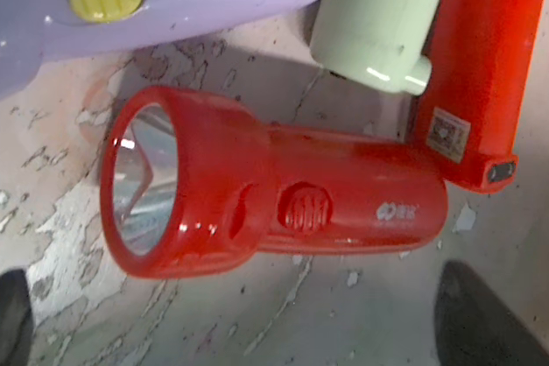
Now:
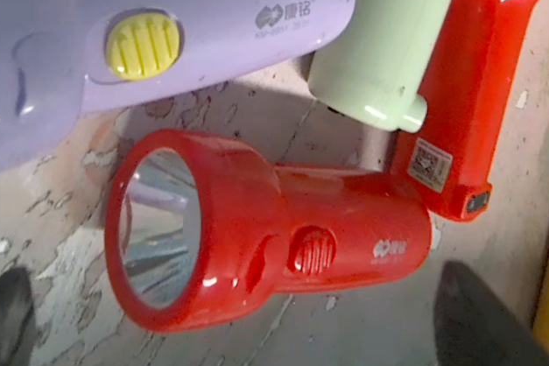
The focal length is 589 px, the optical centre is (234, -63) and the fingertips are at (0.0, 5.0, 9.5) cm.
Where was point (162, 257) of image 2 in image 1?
[151, 210]
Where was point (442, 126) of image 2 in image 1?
[459, 94]
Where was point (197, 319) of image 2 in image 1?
[180, 265]
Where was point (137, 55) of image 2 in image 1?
out of view
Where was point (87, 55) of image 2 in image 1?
out of view
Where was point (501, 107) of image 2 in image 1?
[522, 72]
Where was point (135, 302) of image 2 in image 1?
[125, 252]
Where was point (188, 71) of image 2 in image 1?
[158, 18]
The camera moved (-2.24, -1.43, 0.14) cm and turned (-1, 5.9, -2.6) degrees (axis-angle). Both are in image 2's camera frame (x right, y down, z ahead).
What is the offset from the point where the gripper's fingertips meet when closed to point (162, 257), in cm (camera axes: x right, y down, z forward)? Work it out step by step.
In image 1: (151, 210)
Lens distortion: small
Corrected for the turn = (151, 210) rotated by (1, -5.9, 2.6) degrees = (77, 198)
Shift in x = 77 - 162 = -85 px
Pixels from centre = 77 - 234 = -157 px
Depth = (focal length * move right - pixels from centre * move ahead) / shift = (589 * (-2.24) - (-157) * 0.14) / (-85) = (-1319.36 - (-21.98)) / (-85) = -1297.38 / (-85) = 15.3 cm
Right of the camera ~ -1.9 cm
Down from the camera ~ 7.7 cm
From the fingertips = (right, down, depth) - fingertips = (-1.9, 7.7, 15.3) - (0.0, 5.0, 9.5) = (-1.9, 2.7, 5.8) cm
Between the fingers? no
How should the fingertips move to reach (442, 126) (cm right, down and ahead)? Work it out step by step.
In image 1: (459, 94)
Lens distortion: small
Corrected for the turn = (459, 94) rotated by (1, -5.9, 2.6) degrees = (384, 86)
Shift in x = 384 - 442 = -58 px
Pixels from centre = 384 - 234 = 150 px
Depth = (focal length * move right - pixels from centre * move ahead) / shift = (589 * (-2.24) - 150 * 0.14) / (-58) = (-1319.36 - 21) / (-58) = -1340.36 / (-58) = 23.1 cm
Right of the camera ~ 8.2 cm
Down from the camera ~ 6.9 cm
From the fingertips = (right, down, depth) - fingertips = (8.2, 6.9, 23.1) - (0.0, 5.0, 9.5) = (8.2, 1.9, 13.6) cm
Between the fingers? no
